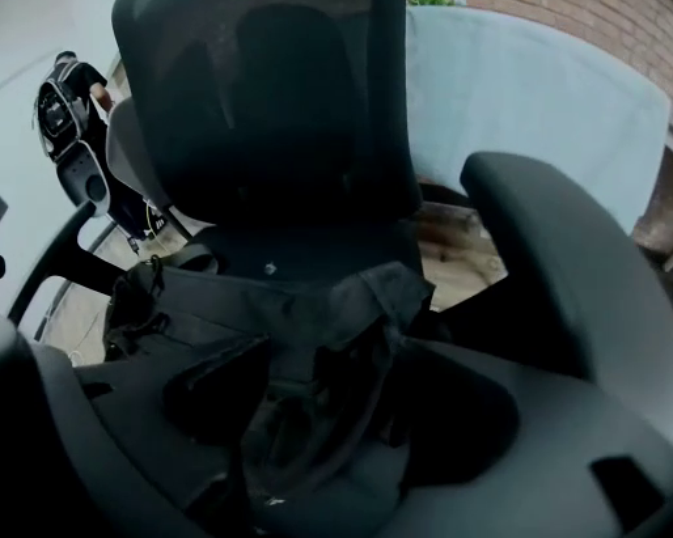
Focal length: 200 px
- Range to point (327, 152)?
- About 22.2 centimetres.
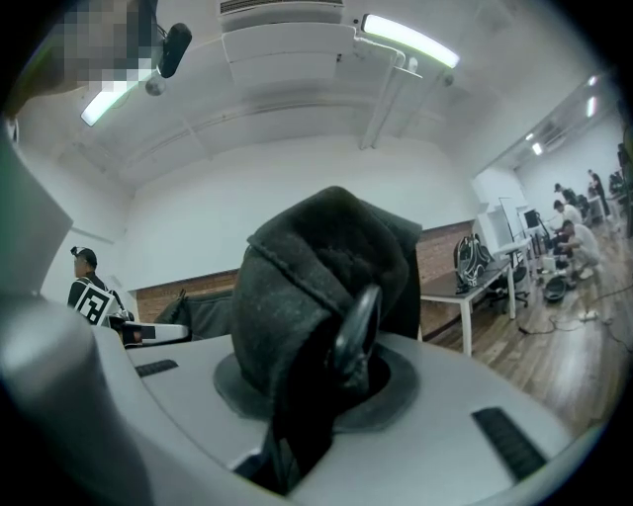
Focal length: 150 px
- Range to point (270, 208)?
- About 151.1 centimetres.
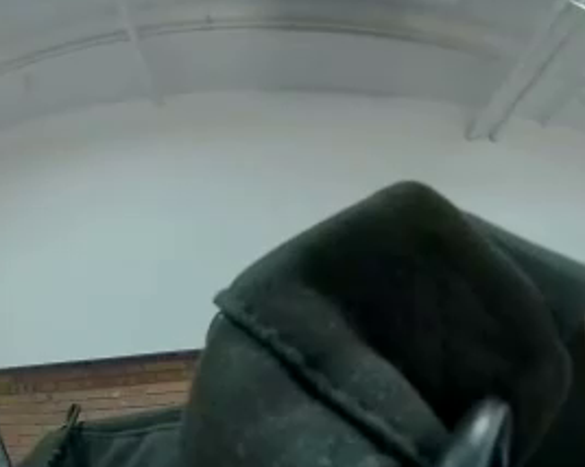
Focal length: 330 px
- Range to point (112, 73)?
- About 200.3 centimetres.
